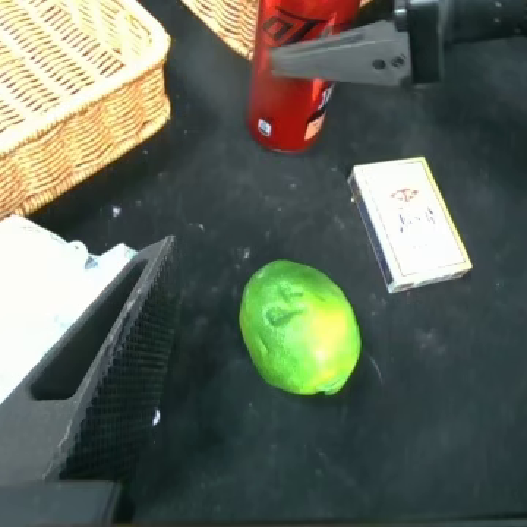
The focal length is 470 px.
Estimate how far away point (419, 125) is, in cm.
40.8
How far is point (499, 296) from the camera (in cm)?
35.6
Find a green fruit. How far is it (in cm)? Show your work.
Position in the image: (299, 328)
Edges: (300, 264), (300, 394)
Size in pixels = 394 - 264 = 130 px
Physical size ≈ 7.3 cm
Depth = focal length · physical size / size in pixels = 470 · 7.3 / 130 = 26.4 cm
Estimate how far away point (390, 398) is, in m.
0.30
